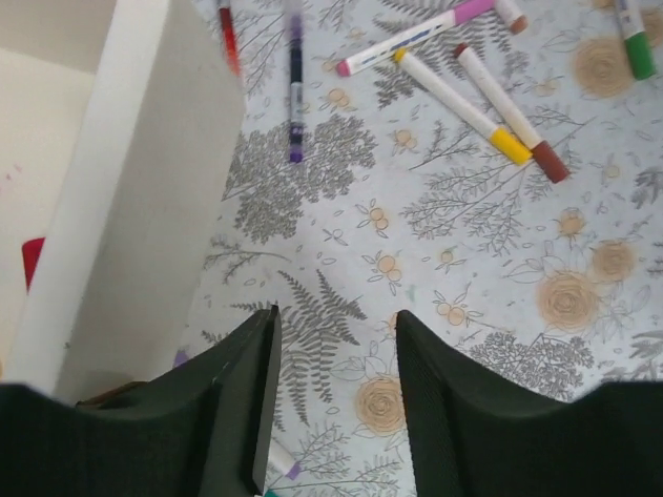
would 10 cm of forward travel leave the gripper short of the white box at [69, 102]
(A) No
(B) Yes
A
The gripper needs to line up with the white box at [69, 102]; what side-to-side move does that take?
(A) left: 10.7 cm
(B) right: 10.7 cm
A
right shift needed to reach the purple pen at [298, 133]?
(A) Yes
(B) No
B
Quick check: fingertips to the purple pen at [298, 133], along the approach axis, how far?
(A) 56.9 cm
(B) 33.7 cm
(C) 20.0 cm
C
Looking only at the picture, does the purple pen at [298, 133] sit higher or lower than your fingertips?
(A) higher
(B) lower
A
